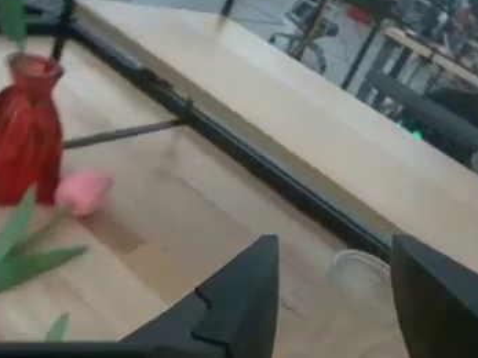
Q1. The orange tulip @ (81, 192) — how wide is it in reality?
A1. The orange tulip @ (81, 192) has a width of 0.034 meters.

